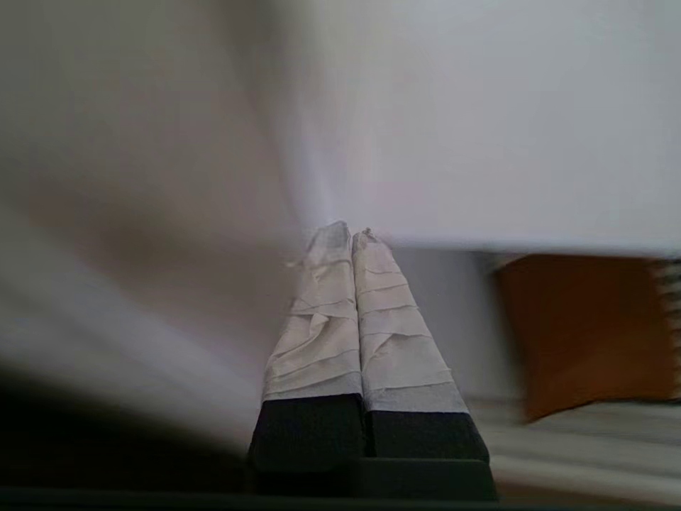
Is the point at (x=666, y=336) farther from the camera than the point at (x=528, y=324)?
Answer: no
dist the point at (x=567, y=380) to the cushion @ (x=586, y=334)?
Answer: about 6.6 centimeters
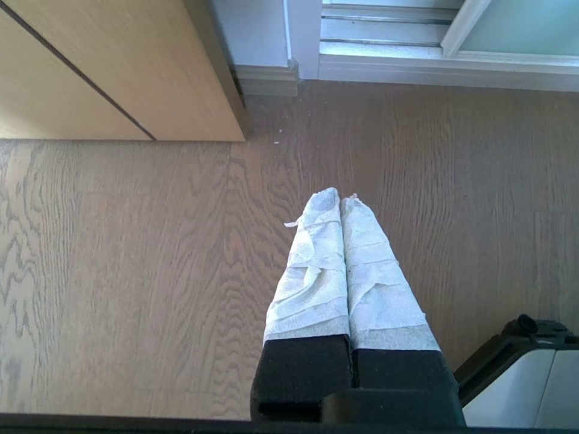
Is the light wood cabinet @ (x=93, y=67) farther from the camera than the door track @ (x=491, y=64)?
Answer: no
dist the light wood cabinet @ (x=93, y=67) to the door track @ (x=491, y=64)?
Answer: about 59.4 centimeters
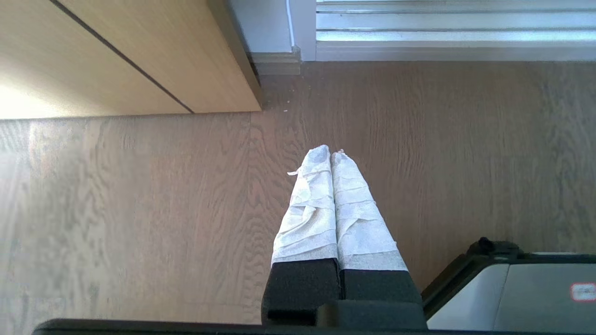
Is the point at (x=180, y=121) farther from the camera than the light wood cabinet @ (x=121, y=60)?
Answer: yes
dist the light wood cabinet @ (x=121, y=60) to the point at (x=180, y=121)?
Answer: about 25.5 centimeters
